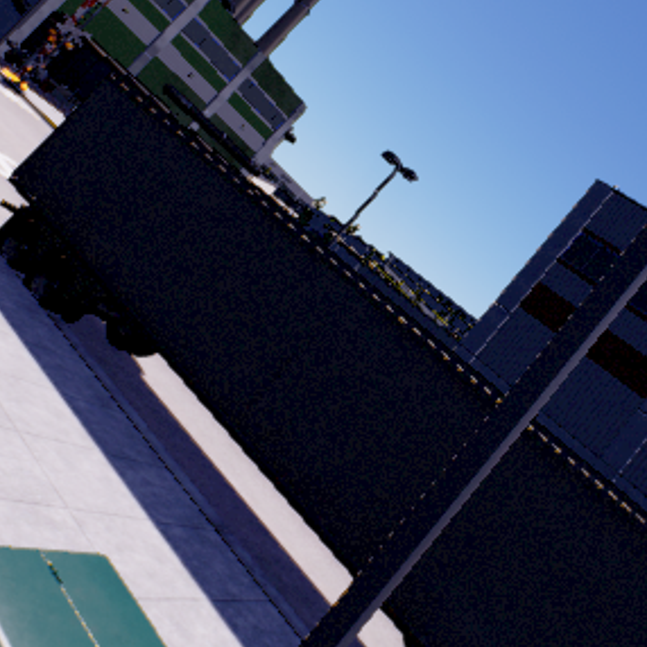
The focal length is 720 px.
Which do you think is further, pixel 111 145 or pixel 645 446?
pixel 645 446

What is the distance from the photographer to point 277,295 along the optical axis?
36.5 feet

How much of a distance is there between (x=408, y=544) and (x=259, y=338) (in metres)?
6.82

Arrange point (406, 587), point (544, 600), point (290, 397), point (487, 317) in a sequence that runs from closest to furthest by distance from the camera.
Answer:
point (544, 600) < point (406, 587) < point (290, 397) < point (487, 317)

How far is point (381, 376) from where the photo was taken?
9825 mm

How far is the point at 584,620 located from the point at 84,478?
5.78 m

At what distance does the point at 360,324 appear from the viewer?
1025 cm

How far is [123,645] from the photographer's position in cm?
487

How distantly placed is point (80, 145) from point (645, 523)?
1184 cm

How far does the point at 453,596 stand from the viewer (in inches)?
332

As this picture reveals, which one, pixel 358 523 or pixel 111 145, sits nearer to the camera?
pixel 358 523

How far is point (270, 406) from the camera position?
34.4 ft

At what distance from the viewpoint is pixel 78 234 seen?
13573mm

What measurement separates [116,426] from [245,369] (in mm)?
1885

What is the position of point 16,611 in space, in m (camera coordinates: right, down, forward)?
(-1.61, 1.56, 4.52)

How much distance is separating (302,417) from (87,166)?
6951 mm

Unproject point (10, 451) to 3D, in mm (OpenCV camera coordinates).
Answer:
(-3113, 1285, 8426)

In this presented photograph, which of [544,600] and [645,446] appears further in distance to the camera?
[645,446]

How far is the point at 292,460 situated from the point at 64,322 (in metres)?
5.42

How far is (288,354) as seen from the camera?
1066cm

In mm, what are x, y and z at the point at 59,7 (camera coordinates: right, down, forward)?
(-18592, -23229, 56365)

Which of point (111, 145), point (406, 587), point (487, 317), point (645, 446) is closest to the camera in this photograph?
point (406, 587)

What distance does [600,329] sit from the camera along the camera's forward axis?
434 cm
